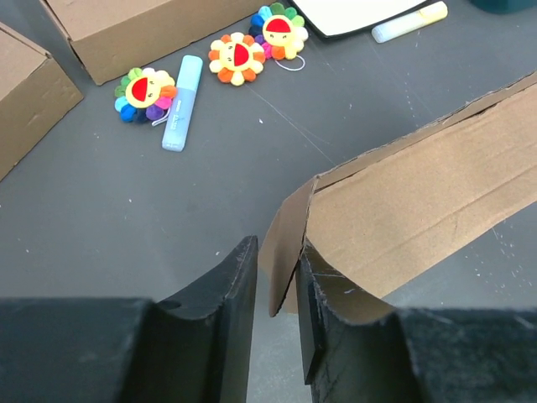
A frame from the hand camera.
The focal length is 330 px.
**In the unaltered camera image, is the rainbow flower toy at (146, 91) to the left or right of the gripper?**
left

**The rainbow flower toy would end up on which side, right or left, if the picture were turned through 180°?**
right

